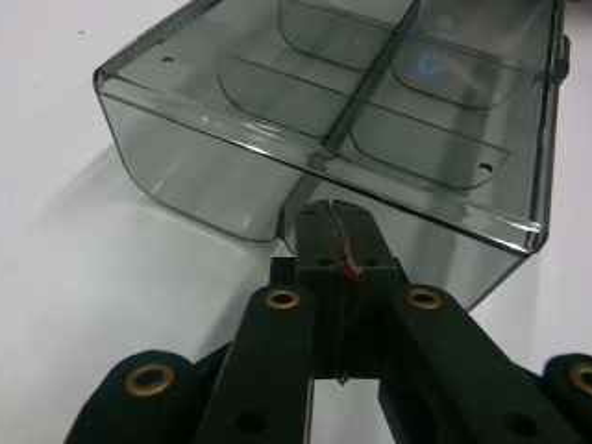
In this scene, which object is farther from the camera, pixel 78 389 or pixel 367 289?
pixel 78 389

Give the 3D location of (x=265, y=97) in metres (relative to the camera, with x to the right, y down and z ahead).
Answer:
(-0.014, -0.059, 0.188)

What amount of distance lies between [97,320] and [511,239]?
0.375 feet

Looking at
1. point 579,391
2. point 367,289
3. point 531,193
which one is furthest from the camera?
point 531,193

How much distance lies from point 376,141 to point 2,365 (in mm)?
152

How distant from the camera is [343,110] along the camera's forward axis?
18.6cm

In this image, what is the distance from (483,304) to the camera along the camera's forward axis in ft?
0.437

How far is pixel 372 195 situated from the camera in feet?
0.319

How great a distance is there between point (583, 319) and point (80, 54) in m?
0.245

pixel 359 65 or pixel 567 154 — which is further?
pixel 359 65

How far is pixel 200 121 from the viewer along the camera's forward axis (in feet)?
0.350

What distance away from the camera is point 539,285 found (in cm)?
13.9

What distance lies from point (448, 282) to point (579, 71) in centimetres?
20.4

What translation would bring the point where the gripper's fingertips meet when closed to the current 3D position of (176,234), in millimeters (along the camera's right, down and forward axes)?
(-50, -3, 26)

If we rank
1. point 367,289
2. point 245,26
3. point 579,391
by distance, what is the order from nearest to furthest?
point 579,391 < point 367,289 < point 245,26

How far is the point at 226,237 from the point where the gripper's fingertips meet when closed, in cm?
4.2

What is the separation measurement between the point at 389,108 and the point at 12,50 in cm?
19.0

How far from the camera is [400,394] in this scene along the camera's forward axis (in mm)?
69

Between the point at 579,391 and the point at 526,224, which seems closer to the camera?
the point at 579,391

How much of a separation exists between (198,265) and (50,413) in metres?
0.056

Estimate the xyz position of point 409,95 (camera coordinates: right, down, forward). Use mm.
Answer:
(56, -63, 199)

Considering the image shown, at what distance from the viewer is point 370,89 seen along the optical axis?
0.197 m

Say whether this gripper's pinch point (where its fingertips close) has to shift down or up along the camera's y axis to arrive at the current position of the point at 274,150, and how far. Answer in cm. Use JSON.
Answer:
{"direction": "up", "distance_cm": 2.6}

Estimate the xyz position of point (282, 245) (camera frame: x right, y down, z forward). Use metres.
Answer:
(-0.005, 0.008, 0.140)

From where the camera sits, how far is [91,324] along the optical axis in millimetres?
118

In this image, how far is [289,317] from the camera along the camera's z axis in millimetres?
64

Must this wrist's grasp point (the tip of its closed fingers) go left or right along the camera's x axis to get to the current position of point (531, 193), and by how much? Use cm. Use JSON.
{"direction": "right", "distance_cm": 5.1}
